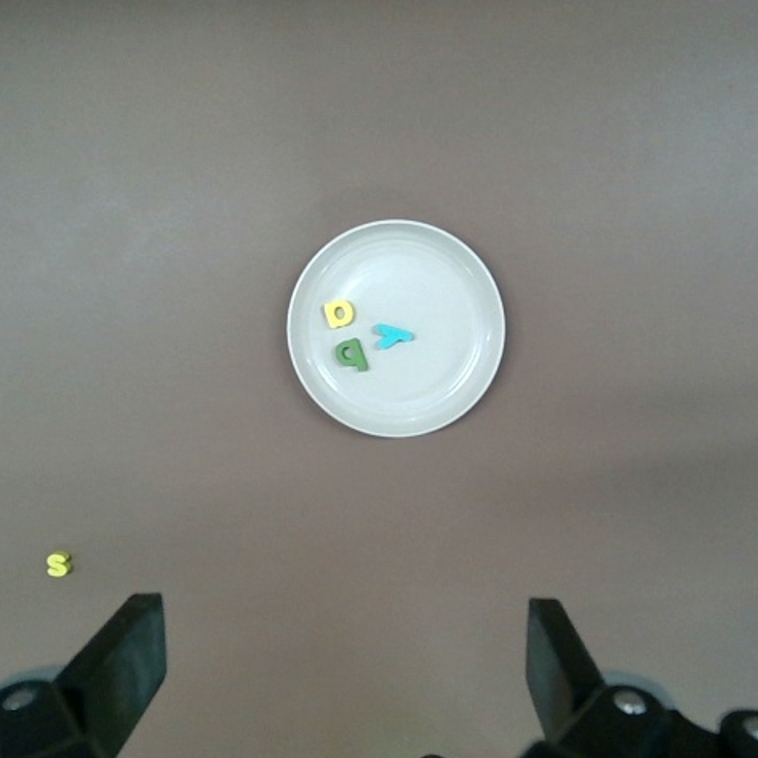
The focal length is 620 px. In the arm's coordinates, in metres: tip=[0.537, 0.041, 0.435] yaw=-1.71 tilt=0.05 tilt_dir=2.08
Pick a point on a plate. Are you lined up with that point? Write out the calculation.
Plate: at (397, 319)
Going straight down, the gripper lands at: (395, 382)
Offset right in the picture ≈ 0.003 m
Offset up in the picture ≈ 0.060 m
Picture right, in the arm's axes = (cos(yaw), sin(yaw)) = (cos(-1.71), sin(-1.71)) = (-0.139, -0.990)
Picture up, in the arm's axes = (-sin(yaw), cos(yaw)) = (0.990, -0.139)
Move = offset right × picture right + offset up × picture up = 0.003 × (-0.139, -0.990) + 0.060 × (0.990, -0.139) = (0.059, -0.011) m
Goal = tip + move = (0.537, 0.041) + (0.059, -0.011) = (0.596, 0.030) m
Distance to move = √(0.059² + (-0.011)²) = 0.060 m
Lined up (within 0.02 m)? 0.060 ≥ 0.02, so no
